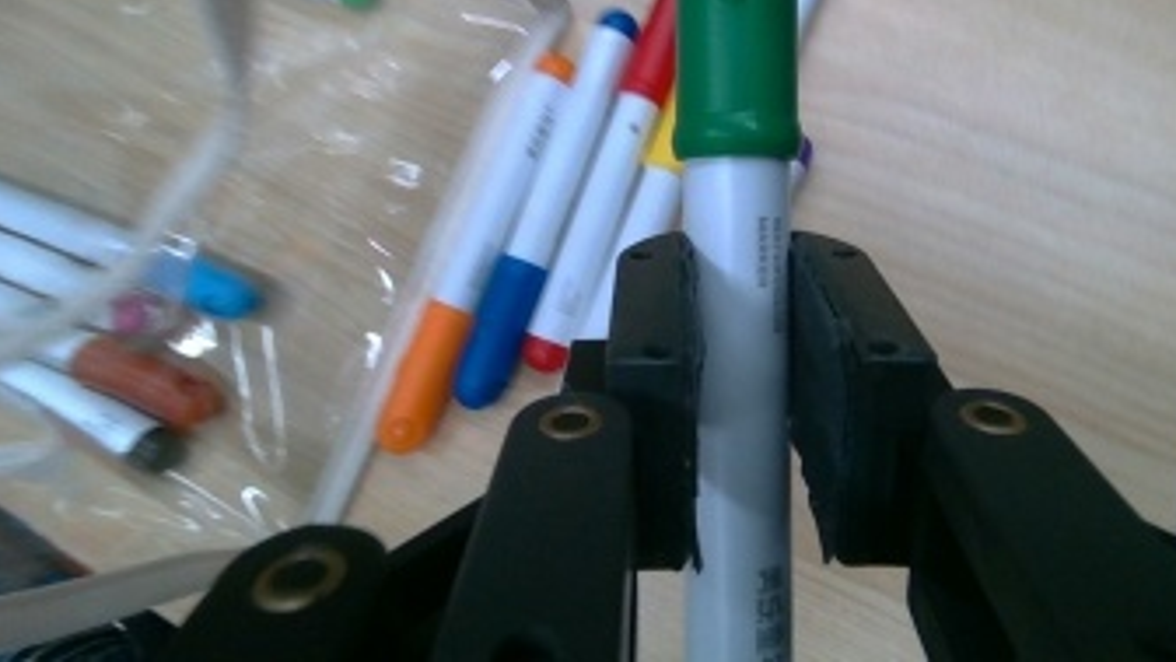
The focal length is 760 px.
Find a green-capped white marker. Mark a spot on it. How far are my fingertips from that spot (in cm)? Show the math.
Where the fingertips would meet: pixel (734, 286), depth ≈ 11.2 cm
Green-capped white marker: pixel (733, 15), depth ≈ 10.3 cm
Forward = object depth − fingertip depth = 10.3 − 11.2 = -0.9 cm
Right of the fingertips ≈ -0.1 cm
Down from the fingertips ≈ -3.7 cm
Total distance = √(forward² + right² + down²) = √((-0.9)² + (-0.1)² + (-3.7)²) = 3.8 cm
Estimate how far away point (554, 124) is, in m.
0.245
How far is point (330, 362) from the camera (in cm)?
24.9
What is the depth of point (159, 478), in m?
0.247
